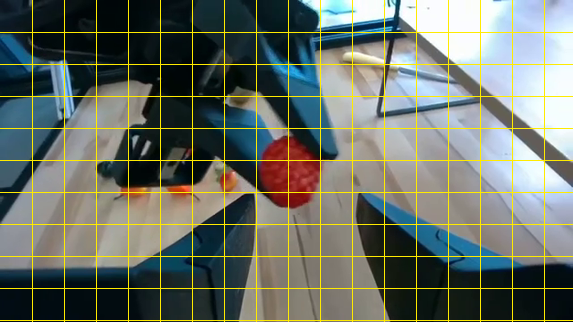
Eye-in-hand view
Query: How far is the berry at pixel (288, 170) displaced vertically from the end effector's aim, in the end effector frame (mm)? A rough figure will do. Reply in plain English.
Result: In tool coordinates, the vertical delta from the gripper's pointing axis to the berry at pixel (288, 170) is 19 millimetres up.
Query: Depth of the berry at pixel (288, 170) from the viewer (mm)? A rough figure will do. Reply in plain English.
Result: From the viewpoint of this photo, the berry at pixel (288, 170) is 95 millimetres away.
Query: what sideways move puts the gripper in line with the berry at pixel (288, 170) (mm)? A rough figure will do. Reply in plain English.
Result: The lateral move that lines the hand up with the berry at pixel (288, 170) is 9 millimetres left.
